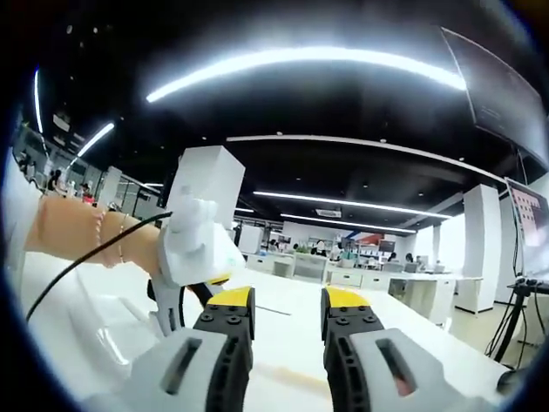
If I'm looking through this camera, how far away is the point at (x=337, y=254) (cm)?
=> Maybe 459.0 centimetres.
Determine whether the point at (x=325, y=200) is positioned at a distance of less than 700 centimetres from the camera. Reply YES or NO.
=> YES
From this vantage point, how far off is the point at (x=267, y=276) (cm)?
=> The depth is 101.5 centimetres.
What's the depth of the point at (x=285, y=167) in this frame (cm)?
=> I'd estimate 392.9 centimetres.
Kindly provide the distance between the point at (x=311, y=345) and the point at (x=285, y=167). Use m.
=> My estimate is 3.820 metres.
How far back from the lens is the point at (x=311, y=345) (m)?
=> The point at (x=311, y=345) sits about 0.274 metres away.
